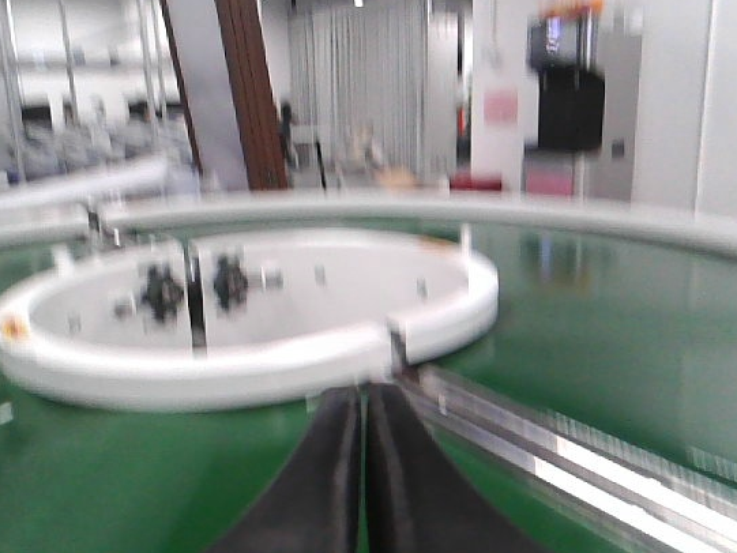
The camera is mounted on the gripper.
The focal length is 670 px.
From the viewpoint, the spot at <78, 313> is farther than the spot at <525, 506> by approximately 472 mm.
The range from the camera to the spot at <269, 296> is 1167 mm.
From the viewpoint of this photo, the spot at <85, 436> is 577 mm away.
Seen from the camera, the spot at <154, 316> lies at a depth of 1061 mm.
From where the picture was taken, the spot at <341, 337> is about 684 mm away.
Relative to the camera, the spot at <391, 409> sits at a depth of 106 mm.
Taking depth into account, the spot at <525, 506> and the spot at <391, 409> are 401 mm apart.
